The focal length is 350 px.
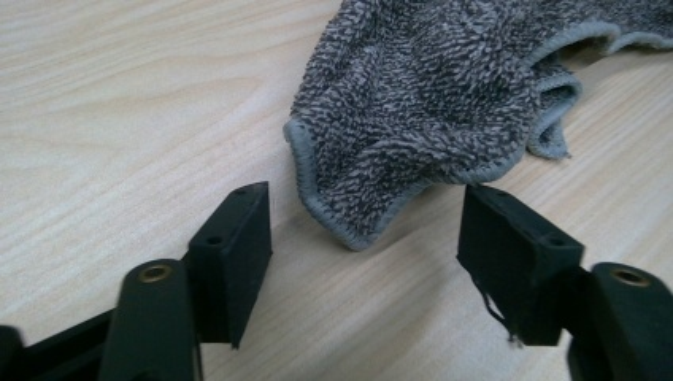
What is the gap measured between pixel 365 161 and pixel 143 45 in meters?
0.11

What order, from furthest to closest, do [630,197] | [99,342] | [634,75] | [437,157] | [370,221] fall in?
[634,75] → [630,197] → [370,221] → [437,157] → [99,342]

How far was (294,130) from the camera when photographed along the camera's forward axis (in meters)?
0.08

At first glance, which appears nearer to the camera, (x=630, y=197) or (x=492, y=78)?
(x=492, y=78)

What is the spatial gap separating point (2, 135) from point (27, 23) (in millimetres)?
54

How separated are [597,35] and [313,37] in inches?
4.49

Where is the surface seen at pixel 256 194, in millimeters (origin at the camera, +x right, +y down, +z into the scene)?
(-20, 1, 86)

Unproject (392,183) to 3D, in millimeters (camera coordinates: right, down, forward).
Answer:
(17, -2, 104)

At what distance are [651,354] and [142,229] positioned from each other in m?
0.12

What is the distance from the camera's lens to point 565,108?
14.0cm

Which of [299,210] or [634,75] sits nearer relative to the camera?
[299,210]

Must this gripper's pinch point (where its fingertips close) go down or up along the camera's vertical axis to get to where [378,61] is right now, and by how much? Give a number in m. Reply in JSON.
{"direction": "up", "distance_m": 0.048}

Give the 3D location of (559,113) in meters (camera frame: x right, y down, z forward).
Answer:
(0.091, -0.032, 0.140)

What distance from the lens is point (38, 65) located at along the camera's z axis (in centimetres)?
12.9

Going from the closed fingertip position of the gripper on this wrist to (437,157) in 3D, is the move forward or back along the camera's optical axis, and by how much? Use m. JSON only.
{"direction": "back", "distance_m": 0.028}

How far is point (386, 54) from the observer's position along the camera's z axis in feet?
0.37

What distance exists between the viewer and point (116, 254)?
10.4 centimetres

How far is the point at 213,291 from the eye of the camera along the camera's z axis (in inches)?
2.62

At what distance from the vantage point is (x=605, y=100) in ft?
0.52

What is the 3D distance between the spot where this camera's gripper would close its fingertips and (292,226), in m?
0.02

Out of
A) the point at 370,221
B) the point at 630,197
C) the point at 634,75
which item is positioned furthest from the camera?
the point at 634,75

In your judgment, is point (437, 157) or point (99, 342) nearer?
point (99, 342)

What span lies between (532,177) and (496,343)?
0.07m

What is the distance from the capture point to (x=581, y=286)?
2.60 inches

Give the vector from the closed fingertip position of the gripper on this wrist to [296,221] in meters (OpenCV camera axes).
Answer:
(-0.023, 0.003, 0.001)

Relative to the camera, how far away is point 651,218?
0.13 metres

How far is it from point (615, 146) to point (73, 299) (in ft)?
0.68
